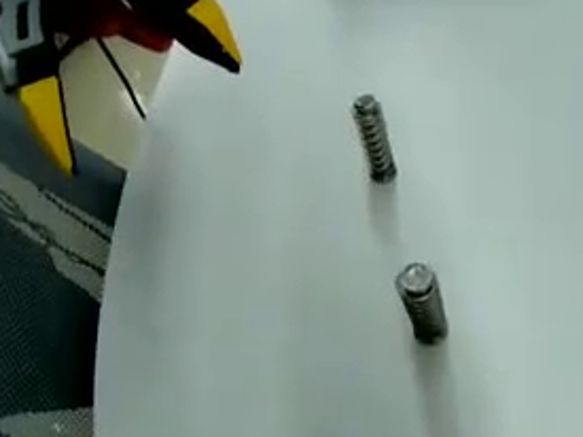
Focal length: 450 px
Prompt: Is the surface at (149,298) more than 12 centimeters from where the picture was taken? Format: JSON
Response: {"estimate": true}

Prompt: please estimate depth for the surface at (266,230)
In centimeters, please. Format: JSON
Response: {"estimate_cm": 26.9}

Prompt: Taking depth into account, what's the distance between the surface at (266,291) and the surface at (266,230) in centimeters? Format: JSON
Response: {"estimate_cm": 4.1}

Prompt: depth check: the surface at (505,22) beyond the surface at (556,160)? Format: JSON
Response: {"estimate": true}

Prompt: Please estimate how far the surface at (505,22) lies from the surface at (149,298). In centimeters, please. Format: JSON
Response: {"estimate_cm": 33.9}

